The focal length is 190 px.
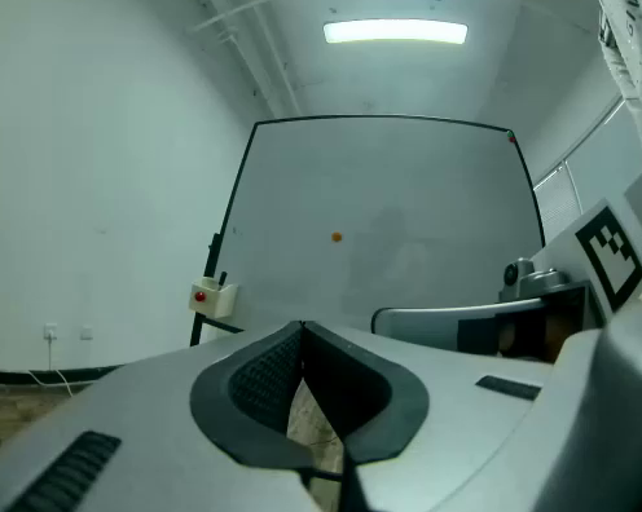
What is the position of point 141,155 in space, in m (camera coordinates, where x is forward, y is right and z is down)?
(1.132, -1.533, -0.819)

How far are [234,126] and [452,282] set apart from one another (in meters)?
2.93

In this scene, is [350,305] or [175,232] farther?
[175,232]

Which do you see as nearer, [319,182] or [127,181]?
[319,182]

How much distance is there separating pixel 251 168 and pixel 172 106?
1590mm

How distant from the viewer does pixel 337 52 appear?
5.832 ft

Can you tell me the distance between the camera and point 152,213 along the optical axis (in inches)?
54.11

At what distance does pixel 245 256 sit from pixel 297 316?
0.30 m

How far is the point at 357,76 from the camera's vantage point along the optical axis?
2.12 metres

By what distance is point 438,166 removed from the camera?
705mm

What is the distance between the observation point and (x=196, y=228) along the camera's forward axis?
1.93 m

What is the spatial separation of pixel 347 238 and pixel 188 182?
193.3 centimetres

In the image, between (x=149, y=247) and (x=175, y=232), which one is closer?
(x=149, y=247)

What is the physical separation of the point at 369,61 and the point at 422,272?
9.694ft

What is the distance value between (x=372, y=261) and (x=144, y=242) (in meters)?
1.87

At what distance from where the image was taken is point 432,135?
28.73 inches

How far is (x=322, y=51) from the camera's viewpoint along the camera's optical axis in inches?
69.65

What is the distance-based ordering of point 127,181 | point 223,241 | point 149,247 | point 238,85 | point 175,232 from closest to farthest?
point 223,241 < point 127,181 < point 149,247 < point 175,232 < point 238,85

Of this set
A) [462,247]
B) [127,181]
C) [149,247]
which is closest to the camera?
[462,247]

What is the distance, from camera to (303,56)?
6.073 feet

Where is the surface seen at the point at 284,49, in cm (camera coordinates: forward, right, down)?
(174.4, -43.6, -277.3)

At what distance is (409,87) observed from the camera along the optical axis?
7.014 feet

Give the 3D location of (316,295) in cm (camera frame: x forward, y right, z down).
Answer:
(67.5, -1.5, 13.6)
